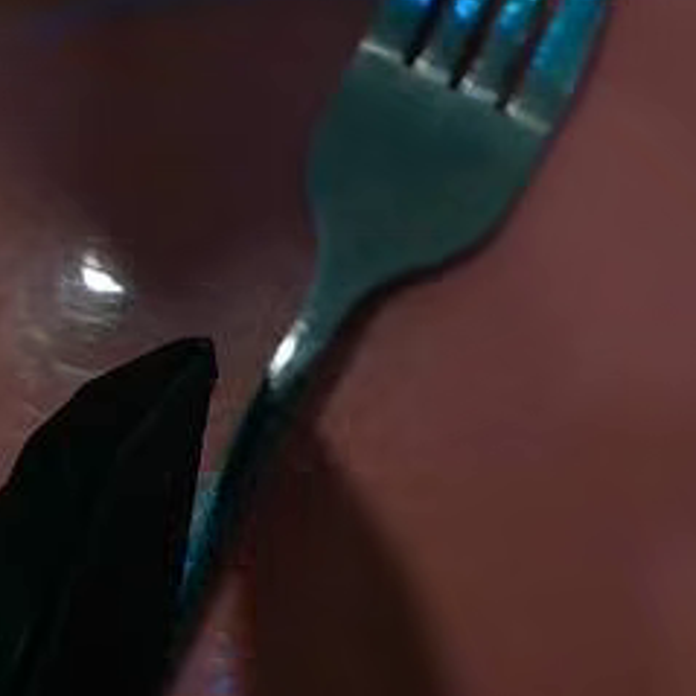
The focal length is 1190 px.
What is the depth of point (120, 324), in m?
0.123
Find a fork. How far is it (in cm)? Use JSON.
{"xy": [452, 100], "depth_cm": 12.9}
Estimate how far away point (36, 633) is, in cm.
6.9
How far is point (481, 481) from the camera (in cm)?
11.9
